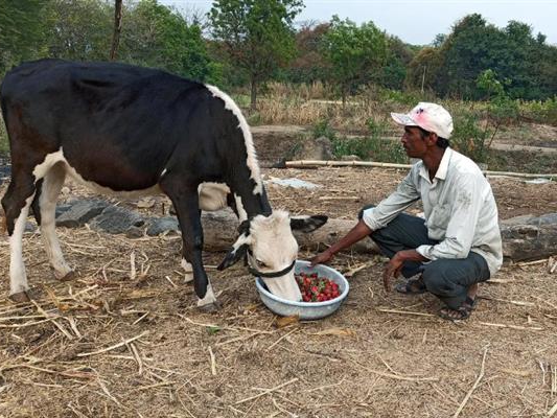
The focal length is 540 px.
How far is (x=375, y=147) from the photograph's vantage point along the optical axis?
10906 mm

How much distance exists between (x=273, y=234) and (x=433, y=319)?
4.35ft

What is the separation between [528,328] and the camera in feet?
12.3

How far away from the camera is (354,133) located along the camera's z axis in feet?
49.1

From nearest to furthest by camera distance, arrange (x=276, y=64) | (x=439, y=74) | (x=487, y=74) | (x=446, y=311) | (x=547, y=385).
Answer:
1. (x=547, y=385)
2. (x=446, y=311)
3. (x=487, y=74)
4. (x=276, y=64)
5. (x=439, y=74)

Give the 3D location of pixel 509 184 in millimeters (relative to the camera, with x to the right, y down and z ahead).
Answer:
(3340, -355, 7826)

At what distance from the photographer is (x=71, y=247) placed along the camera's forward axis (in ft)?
16.8

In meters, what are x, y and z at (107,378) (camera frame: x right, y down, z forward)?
(-0.99, 0.98, 3.15)

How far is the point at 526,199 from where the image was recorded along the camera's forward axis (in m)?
7.01

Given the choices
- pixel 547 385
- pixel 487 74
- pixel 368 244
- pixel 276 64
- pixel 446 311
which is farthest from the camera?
pixel 276 64

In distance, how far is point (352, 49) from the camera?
17783 mm

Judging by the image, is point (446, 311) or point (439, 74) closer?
point (446, 311)

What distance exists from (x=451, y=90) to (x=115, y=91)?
82.8ft

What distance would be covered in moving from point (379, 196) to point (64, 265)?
402 cm

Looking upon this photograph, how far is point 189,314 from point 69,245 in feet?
6.19

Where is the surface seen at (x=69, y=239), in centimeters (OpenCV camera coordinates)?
(-203, 30, 530)

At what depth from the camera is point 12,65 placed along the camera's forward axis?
63.0 feet

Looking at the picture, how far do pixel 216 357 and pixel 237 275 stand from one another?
1233 mm

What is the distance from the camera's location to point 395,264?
11.7 ft

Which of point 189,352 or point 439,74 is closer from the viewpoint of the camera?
point 189,352

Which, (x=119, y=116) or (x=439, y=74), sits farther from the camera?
(x=439, y=74)

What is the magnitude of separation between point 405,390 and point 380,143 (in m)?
8.59

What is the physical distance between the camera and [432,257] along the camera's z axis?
3542 mm
